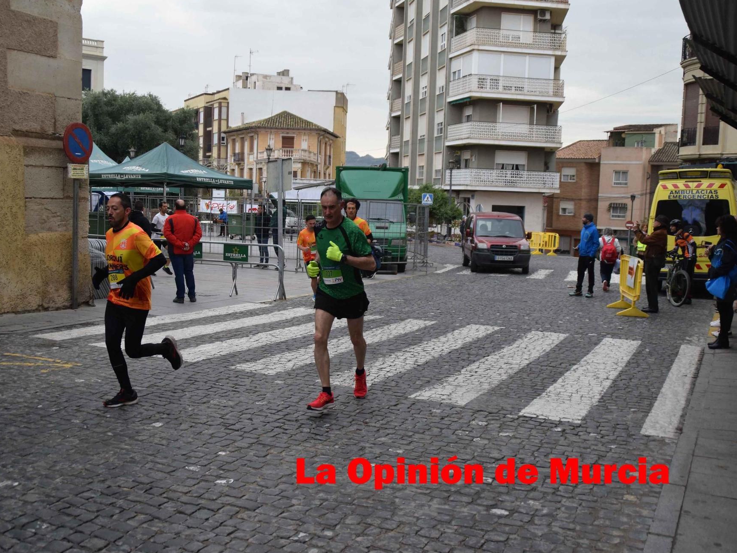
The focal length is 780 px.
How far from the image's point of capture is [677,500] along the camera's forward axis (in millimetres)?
4639

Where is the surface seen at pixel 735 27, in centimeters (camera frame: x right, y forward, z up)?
(348, 752, 236)

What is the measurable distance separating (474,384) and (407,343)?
244 cm

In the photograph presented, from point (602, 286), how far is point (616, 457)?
46.3 feet

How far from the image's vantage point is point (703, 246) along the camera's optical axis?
17.0m

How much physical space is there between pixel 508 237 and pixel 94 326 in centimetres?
1535

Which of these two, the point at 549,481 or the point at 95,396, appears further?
the point at 95,396

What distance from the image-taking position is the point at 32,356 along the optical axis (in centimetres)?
849

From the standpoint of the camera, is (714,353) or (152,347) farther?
(714,353)

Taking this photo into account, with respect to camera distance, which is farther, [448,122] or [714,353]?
[448,122]

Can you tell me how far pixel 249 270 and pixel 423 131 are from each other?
131ft

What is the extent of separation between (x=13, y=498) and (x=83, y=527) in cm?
65

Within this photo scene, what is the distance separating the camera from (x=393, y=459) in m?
5.36

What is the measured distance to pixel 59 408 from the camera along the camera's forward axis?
6360mm

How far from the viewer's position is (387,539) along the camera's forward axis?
403cm

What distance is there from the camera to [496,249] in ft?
76.0

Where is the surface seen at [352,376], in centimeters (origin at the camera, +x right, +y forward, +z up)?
(-16, 803, -103)

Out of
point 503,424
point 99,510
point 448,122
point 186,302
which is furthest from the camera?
point 448,122

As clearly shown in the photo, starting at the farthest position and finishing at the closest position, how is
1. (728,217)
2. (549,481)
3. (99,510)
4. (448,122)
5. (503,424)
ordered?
(448,122)
(728,217)
(503,424)
(549,481)
(99,510)

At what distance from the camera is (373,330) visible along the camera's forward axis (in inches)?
446

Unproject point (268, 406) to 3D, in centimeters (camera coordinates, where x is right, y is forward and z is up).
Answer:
(-86, 669, -112)

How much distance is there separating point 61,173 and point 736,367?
9815 millimetres

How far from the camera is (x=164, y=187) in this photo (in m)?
21.4
